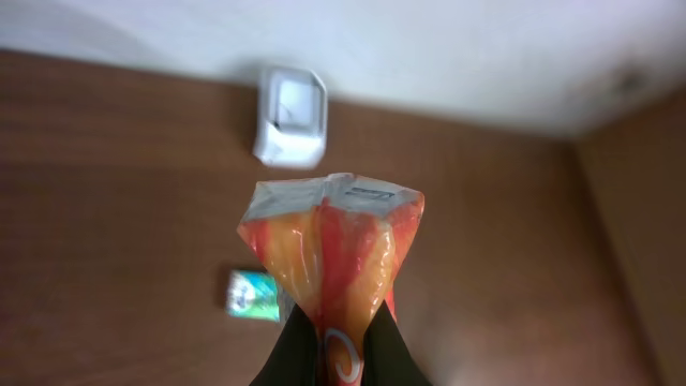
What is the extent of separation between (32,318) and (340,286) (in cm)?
44.5

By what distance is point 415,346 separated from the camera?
539mm

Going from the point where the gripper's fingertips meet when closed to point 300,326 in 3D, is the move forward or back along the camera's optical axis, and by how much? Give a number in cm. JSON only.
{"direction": "back", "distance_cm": 1.7}

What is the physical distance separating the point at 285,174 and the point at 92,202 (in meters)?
0.251

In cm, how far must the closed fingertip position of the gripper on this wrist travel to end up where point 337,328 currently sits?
2.0

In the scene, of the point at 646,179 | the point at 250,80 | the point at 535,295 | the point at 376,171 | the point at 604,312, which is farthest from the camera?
the point at 646,179

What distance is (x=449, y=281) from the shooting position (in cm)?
61.2

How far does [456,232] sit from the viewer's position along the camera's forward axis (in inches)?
25.94

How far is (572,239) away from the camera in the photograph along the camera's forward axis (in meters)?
0.810

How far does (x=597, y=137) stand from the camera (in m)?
0.917

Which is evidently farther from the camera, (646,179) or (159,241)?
(646,179)

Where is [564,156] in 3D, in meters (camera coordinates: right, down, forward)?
(0.586, -0.102, 0.923)

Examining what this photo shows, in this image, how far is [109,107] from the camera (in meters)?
0.466

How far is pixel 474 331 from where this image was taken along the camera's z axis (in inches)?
23.48

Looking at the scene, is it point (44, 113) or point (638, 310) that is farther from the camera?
point (638, 310)

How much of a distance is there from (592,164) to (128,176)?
1063mm

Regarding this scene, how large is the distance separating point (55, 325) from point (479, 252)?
64.2 cm

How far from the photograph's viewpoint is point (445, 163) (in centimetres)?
71.1

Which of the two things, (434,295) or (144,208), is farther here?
(434,295)

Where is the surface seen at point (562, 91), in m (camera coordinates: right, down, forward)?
(0.459, -0.216, 0.729)

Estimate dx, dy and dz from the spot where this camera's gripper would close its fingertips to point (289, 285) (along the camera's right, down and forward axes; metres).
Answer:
(-0.012, -0.012, -0.013)

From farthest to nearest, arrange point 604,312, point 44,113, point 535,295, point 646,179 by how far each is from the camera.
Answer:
point 646,179, point 604,312, point 535,295, point 44,113

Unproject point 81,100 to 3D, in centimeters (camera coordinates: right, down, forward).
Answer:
(-34.7, -12.4, 45.4)

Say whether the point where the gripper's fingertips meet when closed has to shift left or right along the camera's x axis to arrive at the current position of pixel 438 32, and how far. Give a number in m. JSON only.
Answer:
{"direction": "right", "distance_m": 0.143}

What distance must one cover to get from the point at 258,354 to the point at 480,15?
1.840 ft

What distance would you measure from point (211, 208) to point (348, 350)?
45.0 cm

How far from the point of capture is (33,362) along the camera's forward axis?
350mm
